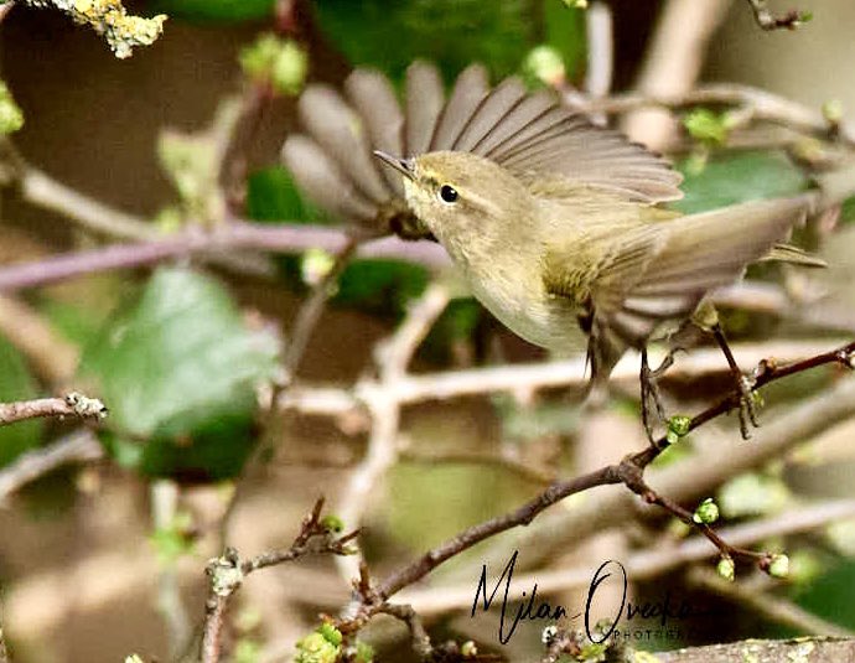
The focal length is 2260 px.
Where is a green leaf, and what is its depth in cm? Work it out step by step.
Pixel: (181, 377)
Edge pixels: (171, 268), (188, 474)
Apparent span = √((188 − 171)² + (474 − 268)²) = 207 px
True span ≈ 5.2 cm
Distance from the camera = focal length × true span ÷ apparent span = 2260 × 5.2 ÷ 207 = 56.8 cm
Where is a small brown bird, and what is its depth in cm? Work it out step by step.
Pixel: (537, 212)
Edge pixels: (302, 108), (812, 264)
Apparent span = √((812 − 302)² + (264 − 108)²) = 533 px
True span ≈ 11.1 cm
Distance from the camera = focal length × true span ÷ apparent span = 2260 × 11.1 ÷ 533 = 47.1 cm
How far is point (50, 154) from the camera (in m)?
0.76
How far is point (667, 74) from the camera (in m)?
0.69
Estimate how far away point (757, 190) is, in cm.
56.9
